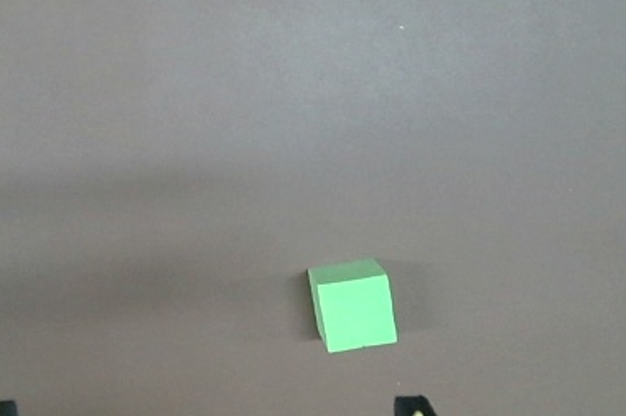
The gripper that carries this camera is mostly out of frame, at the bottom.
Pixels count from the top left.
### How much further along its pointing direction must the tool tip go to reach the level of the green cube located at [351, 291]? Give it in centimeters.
About 35.6cm.

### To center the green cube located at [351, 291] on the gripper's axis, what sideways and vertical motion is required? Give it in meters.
Right 0.097m, then down 0.079m.

